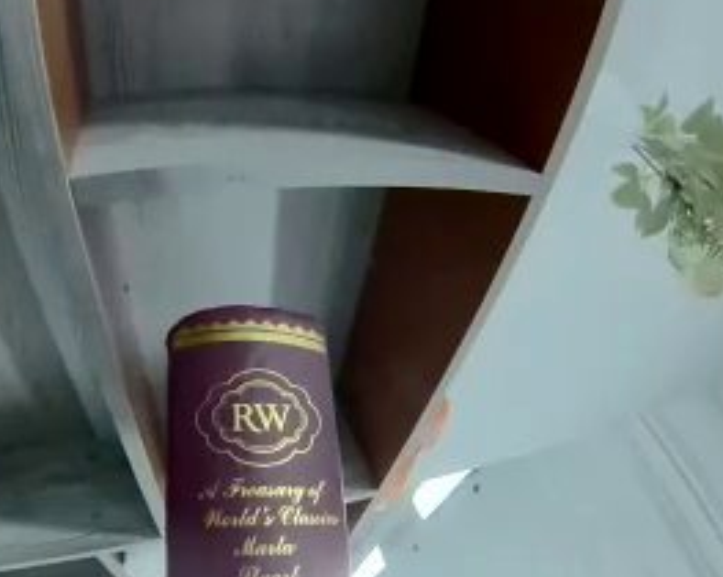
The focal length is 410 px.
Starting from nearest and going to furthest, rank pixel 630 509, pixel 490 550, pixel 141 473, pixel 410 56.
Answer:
1. pixel 141 473
2. pixel 410 56
3. pixel 630 509
4. pixel 490 550

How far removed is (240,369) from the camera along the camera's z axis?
10.3cm

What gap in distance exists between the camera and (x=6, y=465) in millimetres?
286

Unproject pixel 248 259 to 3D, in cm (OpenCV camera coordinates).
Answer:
(-8.6, -2.5, 32.2)

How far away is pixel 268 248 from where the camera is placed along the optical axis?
1.062 feet

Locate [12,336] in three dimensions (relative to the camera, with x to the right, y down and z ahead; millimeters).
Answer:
(-268, 21, 254)

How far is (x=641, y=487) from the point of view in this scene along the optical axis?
1644 mm

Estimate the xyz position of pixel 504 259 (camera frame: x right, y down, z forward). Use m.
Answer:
(0.078, -0.017, 0.237)

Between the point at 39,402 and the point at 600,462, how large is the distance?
2.278 meters

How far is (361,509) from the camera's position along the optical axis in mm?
407

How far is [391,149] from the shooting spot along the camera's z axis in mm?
186

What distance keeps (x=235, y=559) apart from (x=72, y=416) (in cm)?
34.1

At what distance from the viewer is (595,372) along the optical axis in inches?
30.80

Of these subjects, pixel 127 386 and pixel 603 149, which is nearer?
pixel 127 386

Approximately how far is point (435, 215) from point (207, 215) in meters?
0.154

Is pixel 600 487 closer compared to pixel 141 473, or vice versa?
pixel 141 473

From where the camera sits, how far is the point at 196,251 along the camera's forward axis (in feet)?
0.978

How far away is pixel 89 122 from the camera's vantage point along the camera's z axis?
0.181 metres

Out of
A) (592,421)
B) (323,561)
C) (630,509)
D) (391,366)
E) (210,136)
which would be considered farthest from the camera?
(630,509)

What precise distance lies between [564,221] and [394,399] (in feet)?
0.937

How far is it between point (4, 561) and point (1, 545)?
0.017 metres

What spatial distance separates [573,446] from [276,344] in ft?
7.683

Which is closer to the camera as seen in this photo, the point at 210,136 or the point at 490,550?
the point at 210,136
